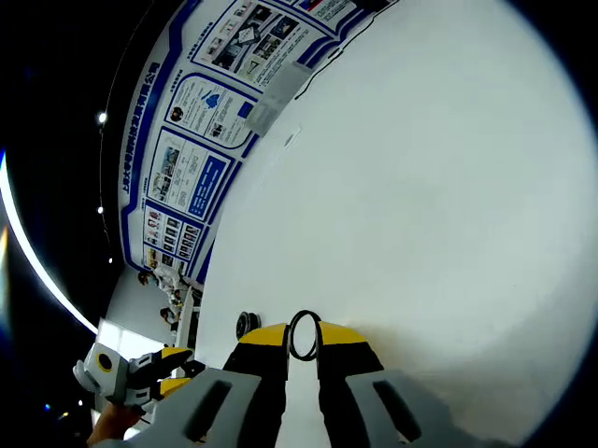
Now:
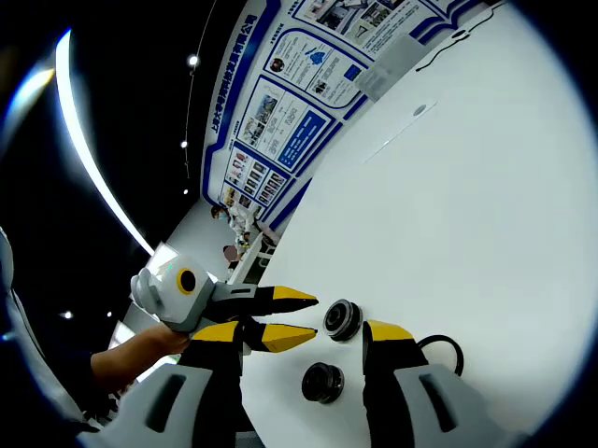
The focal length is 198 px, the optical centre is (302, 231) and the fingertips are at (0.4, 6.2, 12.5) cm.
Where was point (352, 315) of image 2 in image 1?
[251, 321]
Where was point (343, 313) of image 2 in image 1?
[244, 321]
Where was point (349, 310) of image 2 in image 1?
[248, 318]
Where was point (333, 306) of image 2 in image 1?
[238, 319]
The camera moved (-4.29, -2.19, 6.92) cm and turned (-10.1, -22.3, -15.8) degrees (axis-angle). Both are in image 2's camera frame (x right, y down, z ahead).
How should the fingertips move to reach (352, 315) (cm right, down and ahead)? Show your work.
Same point in image 1: (251, 321)
Lens distortion: small
Corrected for the turn = (251, 321) rotated by (10.1, 22.3, 15.8) degrees = (313, 274)
Parallax in y = 274 - 315 = -41 px
Pixels from centre = 274 - 231 = 43 px
Depth = (focal length × move down - pixels from centre × move ahead) / parallax = (198 × (-2.19) - 43 × 6.92) / (-41) = (-433.62 - 297.56) / (-41) = -731.18 / (-41) = 17.8 cm
Right of the camera ≈ 4.9 cm
Down from the camera ≈ 8.4 cm
From the fingertips = (right, down, depth) - fingertips = (4.9, 8.4, 17.8) - (0.4, 6.2, 12.5) = (4.5, 2.2, 5.3) cm
Between the fingers? no
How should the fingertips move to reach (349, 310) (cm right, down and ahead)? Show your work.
Same point in image 1: (248, 318)
Lens distortion: small
Corrected for the turn = (248, 318) rotated by (10.1, 22.3, 15.8) degrees = (311, 270)
Parallax in y = 270 - 310 = -40 px
Pixels from centre = 270 - 231 = 39 px
Depth = (focal length × move down - pixels from centre × move ahead) / parallax = (198 × (-2.19) - 39 × 6.92) / (-40) = (-433.62 - 269.88) / (-40) = -703.5 / (-40) = 17.6 cm
Right of the camera ≈ 4.5 cm
Down from the camera ≈ 7.6 cm
From the fingertips = (right, down, depth) - fingertips = (4.5, 7.6, 17.6) - (0.4, 6.2, 12.5) = (4.1, 1.4, 5.1) cm
Between the fingers? no
